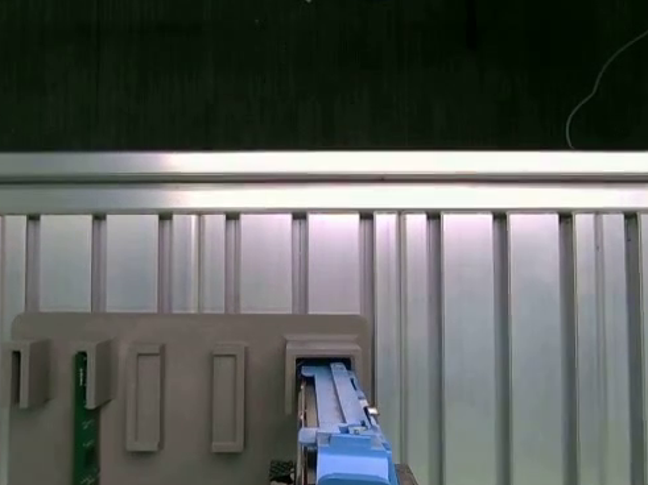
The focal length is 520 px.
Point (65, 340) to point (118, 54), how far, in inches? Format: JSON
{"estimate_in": 38}

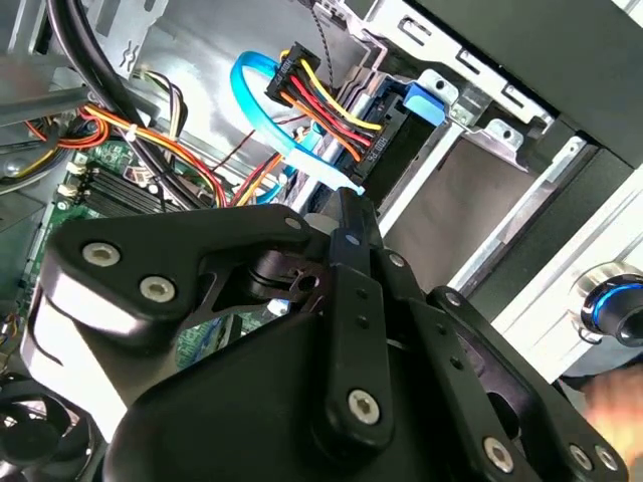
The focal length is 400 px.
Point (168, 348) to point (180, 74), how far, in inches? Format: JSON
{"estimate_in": 11}

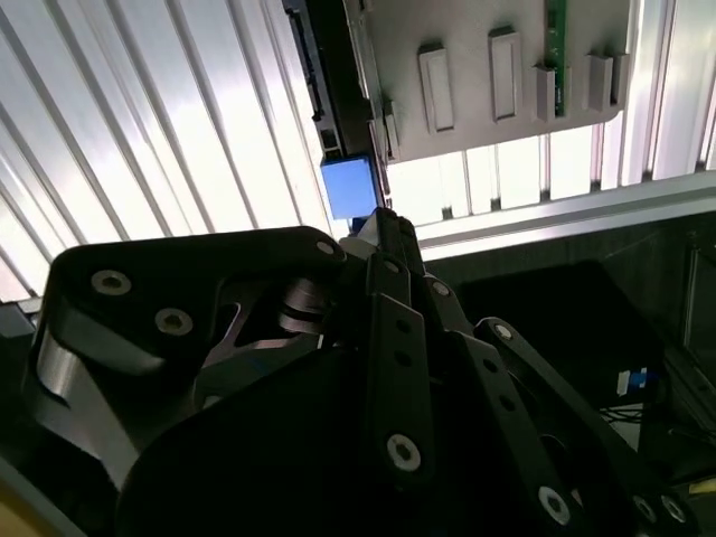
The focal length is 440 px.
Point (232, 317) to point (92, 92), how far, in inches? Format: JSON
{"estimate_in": 12}

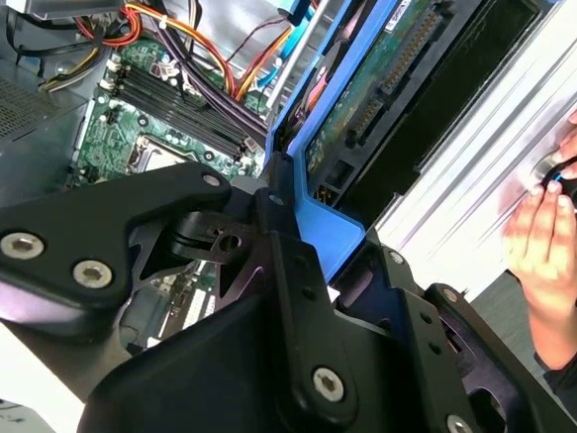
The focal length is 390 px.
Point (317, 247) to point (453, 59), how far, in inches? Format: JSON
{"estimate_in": 3}

